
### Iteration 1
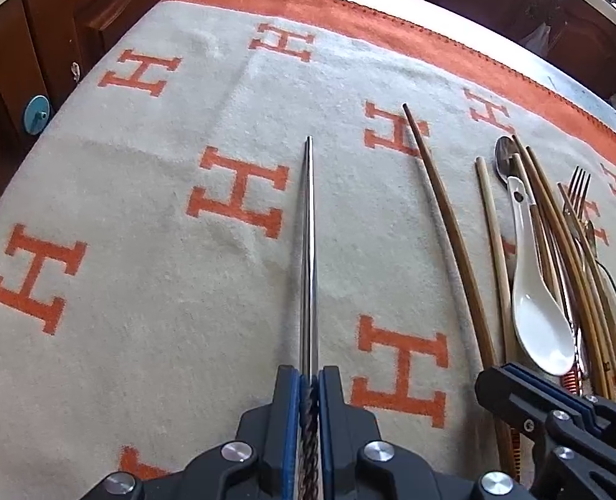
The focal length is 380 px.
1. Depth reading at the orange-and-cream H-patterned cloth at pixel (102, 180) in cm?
17.2 cm
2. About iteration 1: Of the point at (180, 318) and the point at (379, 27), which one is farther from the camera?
the point at (379, 27)
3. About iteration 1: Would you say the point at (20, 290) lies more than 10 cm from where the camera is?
yes

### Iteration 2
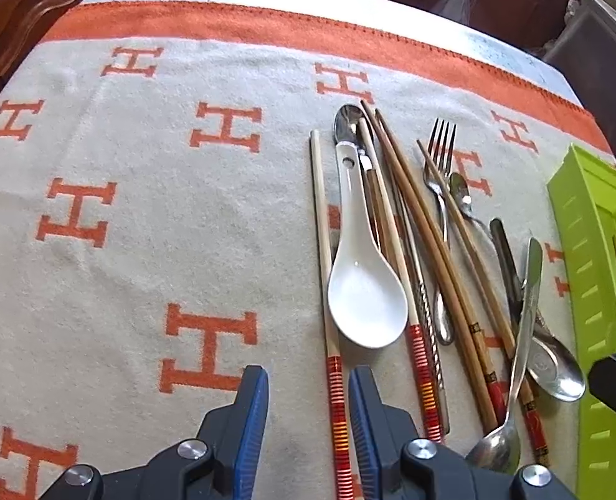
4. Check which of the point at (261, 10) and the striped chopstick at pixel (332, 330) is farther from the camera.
the point at (261, 10)
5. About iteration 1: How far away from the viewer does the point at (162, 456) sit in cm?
12.2 cm
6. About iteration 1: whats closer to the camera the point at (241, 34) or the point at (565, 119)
the point at (241, 34)
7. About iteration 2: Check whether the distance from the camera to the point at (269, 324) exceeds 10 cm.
yes
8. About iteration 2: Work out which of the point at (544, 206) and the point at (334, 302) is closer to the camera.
the point at (334, 302)
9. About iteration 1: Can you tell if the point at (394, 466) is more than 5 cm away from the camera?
yes
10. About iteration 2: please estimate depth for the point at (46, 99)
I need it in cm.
23.0 cm
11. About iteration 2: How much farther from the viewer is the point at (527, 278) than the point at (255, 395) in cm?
12.1 cm
